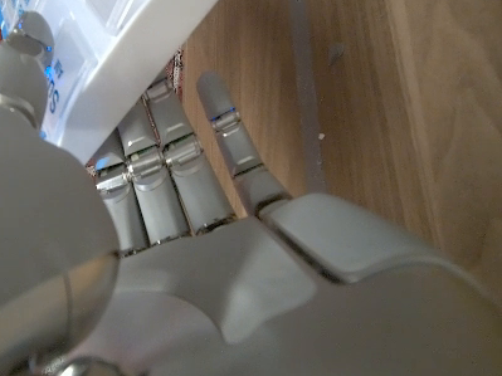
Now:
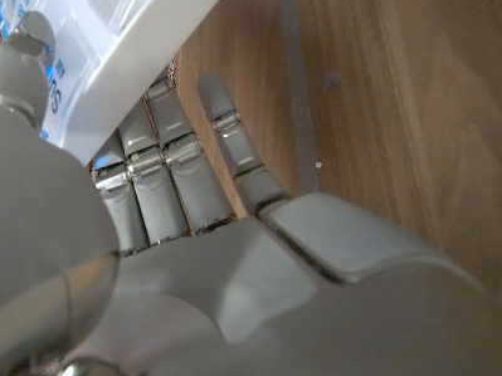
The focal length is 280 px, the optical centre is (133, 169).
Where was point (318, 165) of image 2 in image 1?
[321, 136]
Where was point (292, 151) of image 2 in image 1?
[296, 124]
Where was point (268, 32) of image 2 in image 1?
[274, 8]
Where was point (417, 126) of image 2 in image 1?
[415, 92]
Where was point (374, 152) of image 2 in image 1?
[374, 120]
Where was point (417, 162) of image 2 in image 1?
[414, 127]
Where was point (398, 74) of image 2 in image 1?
[399, 43]
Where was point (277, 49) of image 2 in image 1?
[283, 25]
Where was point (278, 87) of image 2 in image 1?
[283, 62]
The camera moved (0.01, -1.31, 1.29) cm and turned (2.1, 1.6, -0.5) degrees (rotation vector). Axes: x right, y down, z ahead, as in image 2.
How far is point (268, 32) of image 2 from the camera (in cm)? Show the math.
Same point in image 1: (274, 8)
Lens distortion: small, but non-square pixels can throw off triangulation
Depth ≈ 32.7 cm
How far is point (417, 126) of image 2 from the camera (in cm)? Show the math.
Same point in image 1: (415, 92)
Lens distortion: small, but non-square pixels can throw off triangulation
Depth ≈ 18.2 cm
